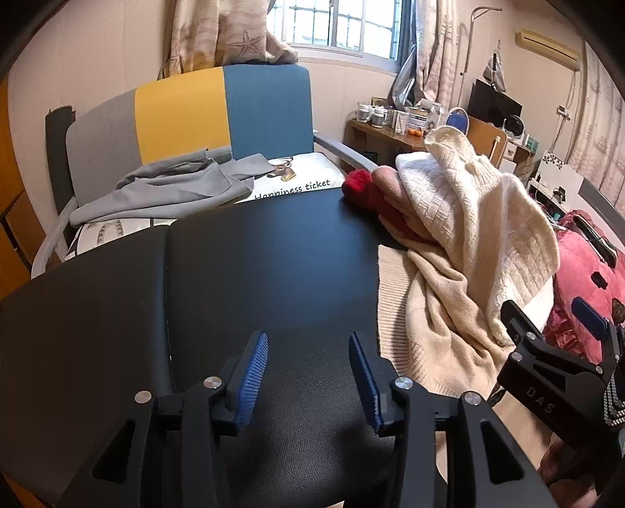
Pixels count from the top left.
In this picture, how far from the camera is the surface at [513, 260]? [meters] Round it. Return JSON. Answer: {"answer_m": 0.19}
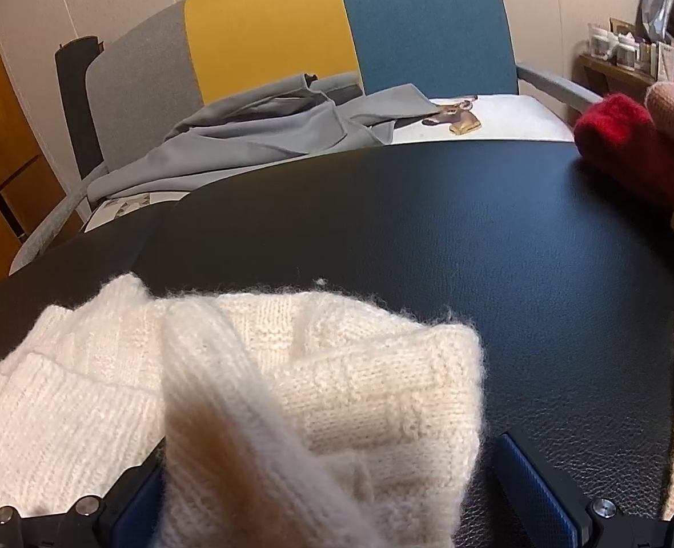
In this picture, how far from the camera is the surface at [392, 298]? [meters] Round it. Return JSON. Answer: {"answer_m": 0.18}
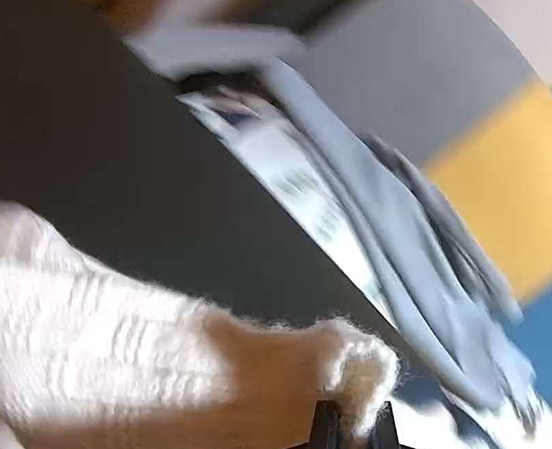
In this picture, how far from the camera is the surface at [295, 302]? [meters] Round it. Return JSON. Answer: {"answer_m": 0.34}
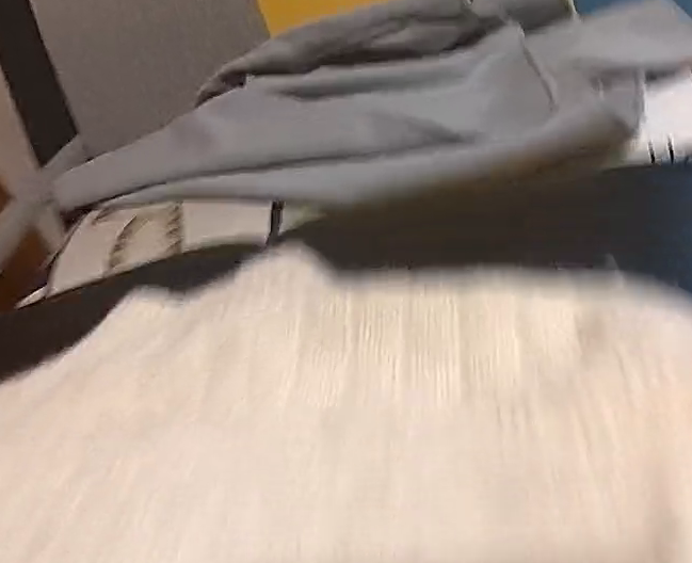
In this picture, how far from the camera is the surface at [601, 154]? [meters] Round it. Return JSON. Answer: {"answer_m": 0.27}
